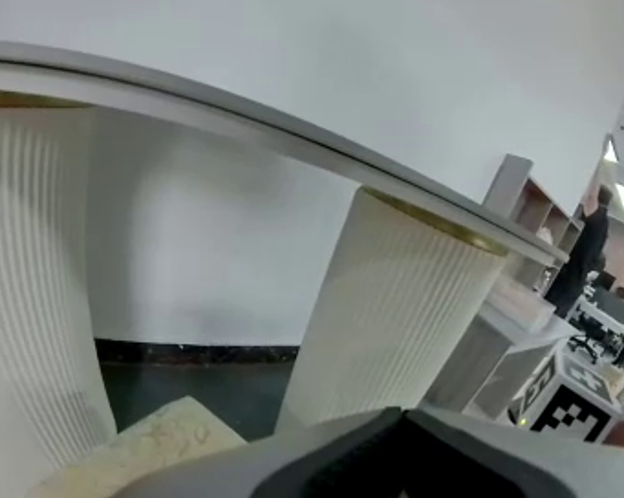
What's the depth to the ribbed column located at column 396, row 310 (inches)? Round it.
16 inches

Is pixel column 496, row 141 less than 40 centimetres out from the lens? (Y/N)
N

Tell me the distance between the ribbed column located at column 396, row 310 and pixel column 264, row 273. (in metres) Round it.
0.53 metres

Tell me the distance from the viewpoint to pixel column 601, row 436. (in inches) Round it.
4 inches

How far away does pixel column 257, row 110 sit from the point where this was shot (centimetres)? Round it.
18 centimetres

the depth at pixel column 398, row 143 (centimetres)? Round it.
77 centimetres

